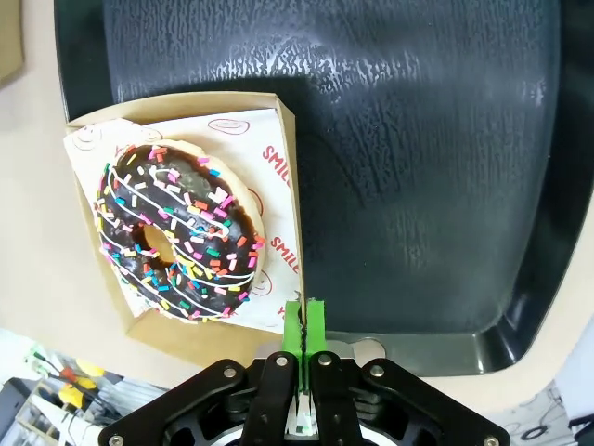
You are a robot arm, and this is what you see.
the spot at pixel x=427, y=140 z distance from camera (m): 0.154
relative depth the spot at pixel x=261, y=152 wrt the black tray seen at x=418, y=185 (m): -0.032
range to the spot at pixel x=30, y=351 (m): 0.571
